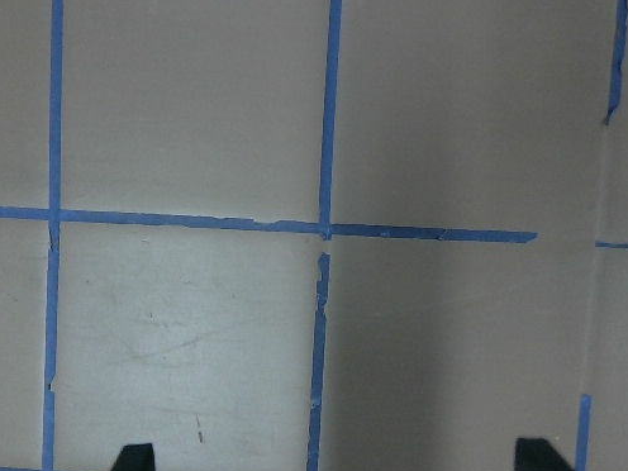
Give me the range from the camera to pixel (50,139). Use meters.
around 0.509 meters
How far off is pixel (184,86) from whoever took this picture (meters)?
around 0.511 meters
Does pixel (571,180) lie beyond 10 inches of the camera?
yep
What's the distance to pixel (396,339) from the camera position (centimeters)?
around 52.9 centimeters
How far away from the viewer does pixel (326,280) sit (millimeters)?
around 524 millimeters
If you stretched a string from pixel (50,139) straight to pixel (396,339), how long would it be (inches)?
around 14.0 inches
